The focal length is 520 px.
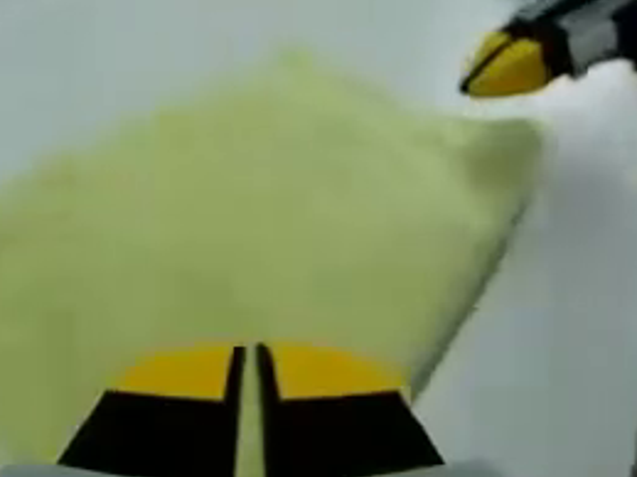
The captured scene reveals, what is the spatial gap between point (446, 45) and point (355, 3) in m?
0.13

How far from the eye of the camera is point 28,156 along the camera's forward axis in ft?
0.92

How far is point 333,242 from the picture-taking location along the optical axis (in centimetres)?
28.0

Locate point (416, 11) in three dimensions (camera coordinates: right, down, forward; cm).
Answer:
(12.7, -27.1, 59.2)

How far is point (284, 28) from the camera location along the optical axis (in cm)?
47.9

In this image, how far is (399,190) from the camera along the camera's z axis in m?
0.33

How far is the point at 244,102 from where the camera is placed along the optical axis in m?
0.37

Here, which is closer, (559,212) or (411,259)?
(411,259)

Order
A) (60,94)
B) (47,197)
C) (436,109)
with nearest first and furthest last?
(47,197)
(60,94)
(436,109)

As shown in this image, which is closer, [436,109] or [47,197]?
[47,197]

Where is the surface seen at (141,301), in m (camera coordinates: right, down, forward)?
(-0.079, 0.031, 0.229)

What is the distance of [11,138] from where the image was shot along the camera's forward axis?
28.6cm

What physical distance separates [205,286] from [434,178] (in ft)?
0.56

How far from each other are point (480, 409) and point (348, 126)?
22.2 centimetres

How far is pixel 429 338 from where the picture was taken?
0.25m

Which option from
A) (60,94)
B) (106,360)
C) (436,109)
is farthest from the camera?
(436,109)

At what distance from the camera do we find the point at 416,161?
35.1 centimetres

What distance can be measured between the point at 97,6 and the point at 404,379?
1.478ft

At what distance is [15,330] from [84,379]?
1.58 inches

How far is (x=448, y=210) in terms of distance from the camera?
318 millimetres

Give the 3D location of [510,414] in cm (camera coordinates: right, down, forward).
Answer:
(8.9, 8.5, 22.4)

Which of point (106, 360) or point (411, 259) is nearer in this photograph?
point (106, 360)

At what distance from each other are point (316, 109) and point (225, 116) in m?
0.07
